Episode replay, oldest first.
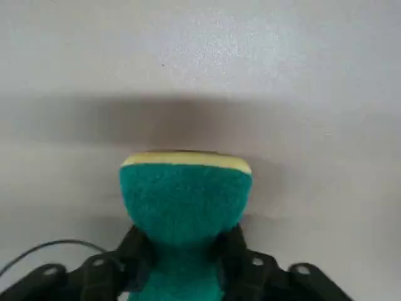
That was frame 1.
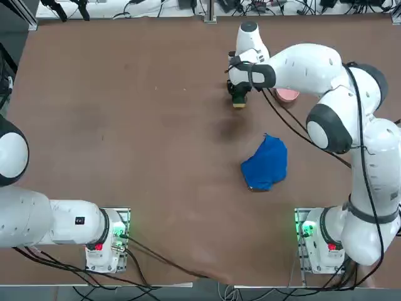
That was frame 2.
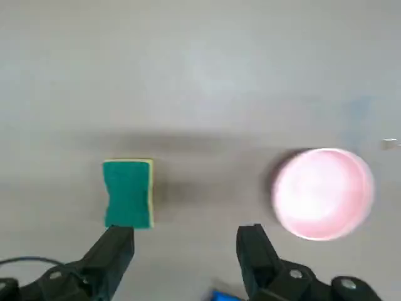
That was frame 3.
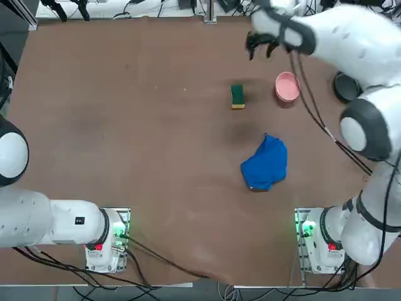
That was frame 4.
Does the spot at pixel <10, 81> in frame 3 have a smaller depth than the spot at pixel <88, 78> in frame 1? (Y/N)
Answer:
N.
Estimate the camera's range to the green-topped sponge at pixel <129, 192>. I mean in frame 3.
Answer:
35.4cm.
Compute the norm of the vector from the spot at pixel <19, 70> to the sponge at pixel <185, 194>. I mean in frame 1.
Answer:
11.7cm.
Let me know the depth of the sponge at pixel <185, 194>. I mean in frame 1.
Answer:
12.0cm.
